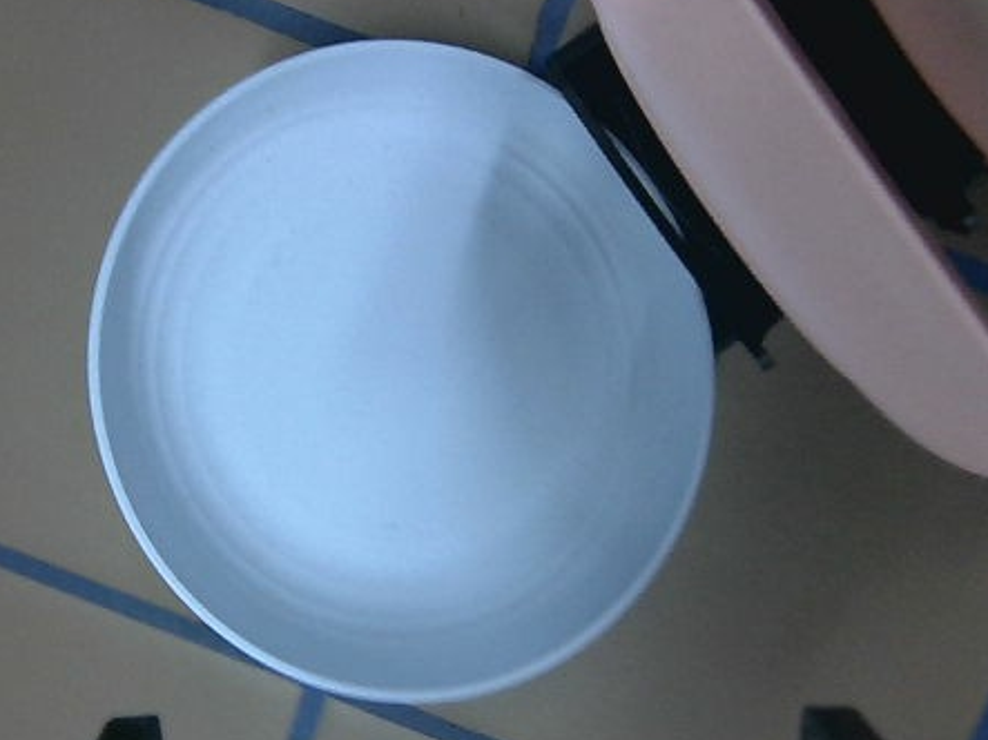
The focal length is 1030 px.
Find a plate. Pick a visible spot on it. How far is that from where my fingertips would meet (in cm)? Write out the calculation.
Where the fingertips would meet: pixel (474, 733), depth ≈ 16.0 cm
Plate: pixel (404, 364), depth ≈ 36.6 cm
Forward = object depth − fingertip depth = 36.6 − 16.0 = 20.6 cm
Right of the fingertips ≈ -0.9 cm
Down from the fingertips ≈ -5.7 cm
Straight-line distance = √(forward² + right² + down²) = √(20.6² + (-0.9)² + (-5.7)²) = 21.4 cm
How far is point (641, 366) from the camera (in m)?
0.351
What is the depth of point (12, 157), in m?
0.388
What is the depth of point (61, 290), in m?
0.396
